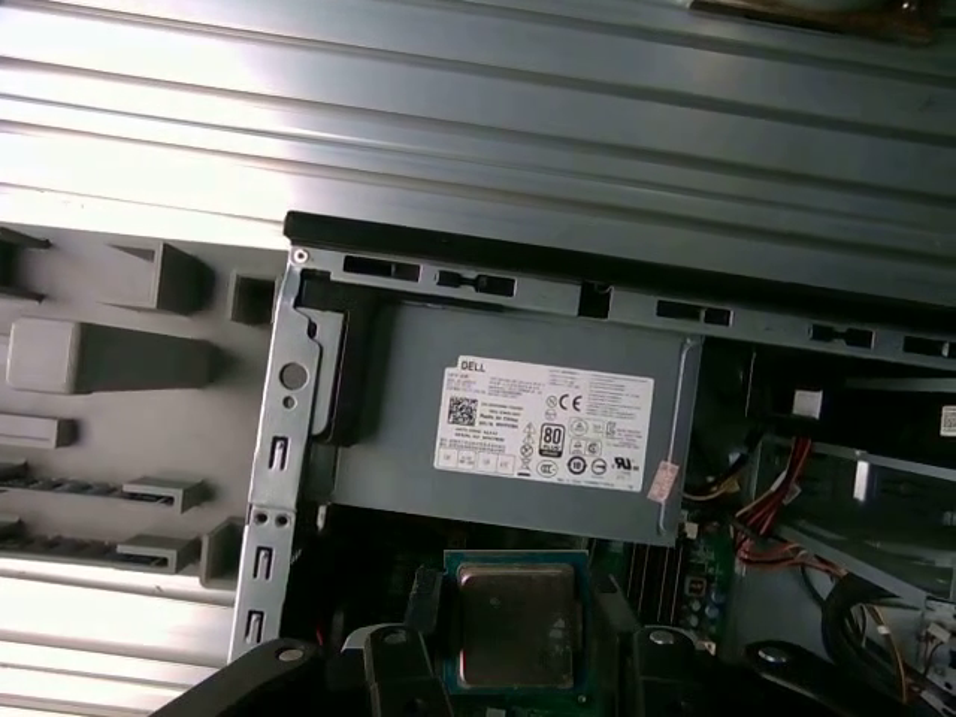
the cpu/the labelled power supply farther from lens ... The labelled power supply
straight-line distance the labelled power supply at x=508, y=433 to the cpu at x=516, y=625 ... 0.080 m
the labelled power supply width across ... 0.078 m
